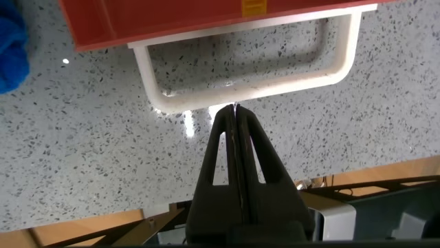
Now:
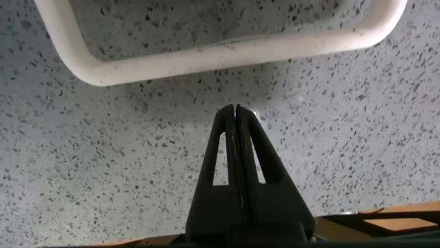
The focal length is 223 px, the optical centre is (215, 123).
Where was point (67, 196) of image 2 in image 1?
[97, 169]
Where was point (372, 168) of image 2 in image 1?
[340, 139]
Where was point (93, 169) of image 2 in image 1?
[121, 144]
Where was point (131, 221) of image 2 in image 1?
[150, 190]
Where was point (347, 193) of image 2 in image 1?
[322, 160]
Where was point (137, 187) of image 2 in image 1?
[157, 159]
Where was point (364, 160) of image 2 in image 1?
[333, 132]
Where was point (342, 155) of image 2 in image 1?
[318, 129]
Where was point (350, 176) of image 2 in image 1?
[323, 146]
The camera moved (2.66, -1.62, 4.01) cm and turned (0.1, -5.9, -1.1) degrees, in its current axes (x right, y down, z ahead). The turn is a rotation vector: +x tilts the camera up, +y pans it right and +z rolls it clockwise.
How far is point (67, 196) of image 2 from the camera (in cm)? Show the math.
In image 1: (97, 169)
Lens distortion: small
Corrected for the turn = (97, 169) rotated by (-0.1, 5.9, 1.1) degrees = (124, 165)
Parallax in x = 124 - 67 = 57 px
Pixels from centre = 124 - 215 = -91 px
Depth = (focal length * move right - pixels from centre * move ahead) / parallax = (223 * 2.66 - (-91) * 4.01) / 57 = (593.18 - (-364.91)) / 57 = 958.09 / 57 = 16.8 cm
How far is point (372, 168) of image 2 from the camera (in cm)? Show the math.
In image 1: (340, 139)
Lens distortion: small
Corrected for the turn = (340, 139) rotated by (-0.1, 5.9, 1.1) degrees = (372, 143)
Parallax in y = 143 - 168 = -25 px
Pixels from centre = 143 - 123 = 20 px
Depth = (focal length * move down - pixels from centre * move ahead) / parallax = (223 * (-1.62) - 20 * 4.01) / (-25) = (-361.26 - 80.2) / (-25) = -441.46 / (-25) = 17.7 cm
